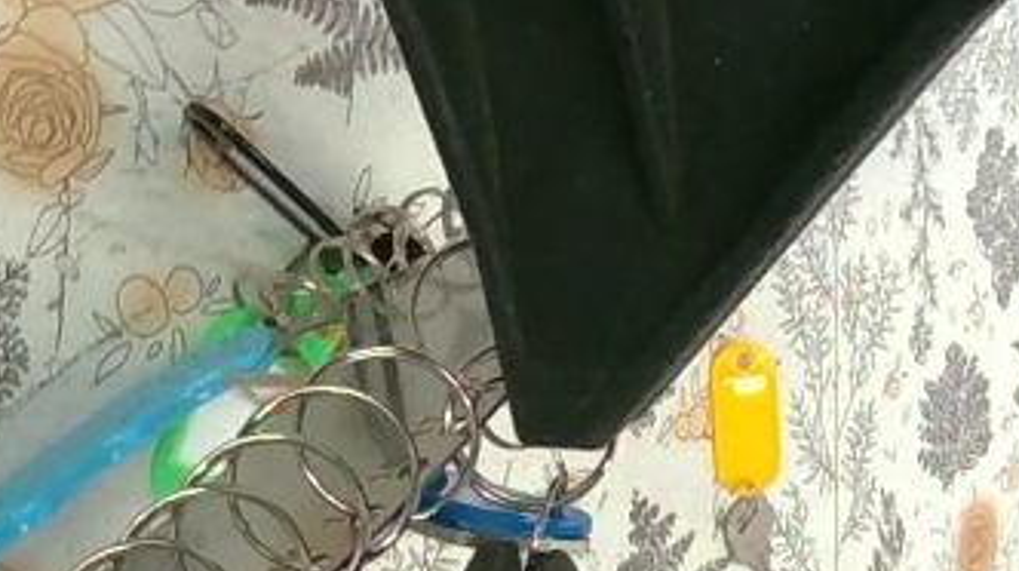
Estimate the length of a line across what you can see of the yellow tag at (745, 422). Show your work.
True size ≈ 4.7 cm
Edges: (741, 342), (750, 492)
Size in pixels = sqrt((750 - 741)^2 + (492 - 342)^2) = 150 px
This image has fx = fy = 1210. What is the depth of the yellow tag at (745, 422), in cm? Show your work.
Distance = focal length * true size / size in pixels = 1210 * 4.7 / 150 = 37.9 cm
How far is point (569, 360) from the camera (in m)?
0.141
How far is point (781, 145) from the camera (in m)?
0.118
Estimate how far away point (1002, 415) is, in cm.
51.5
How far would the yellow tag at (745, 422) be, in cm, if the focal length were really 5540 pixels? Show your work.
Distance = focal length * true size / size in pixels = 5540 * 4.7 / 150 = 173.6 cm
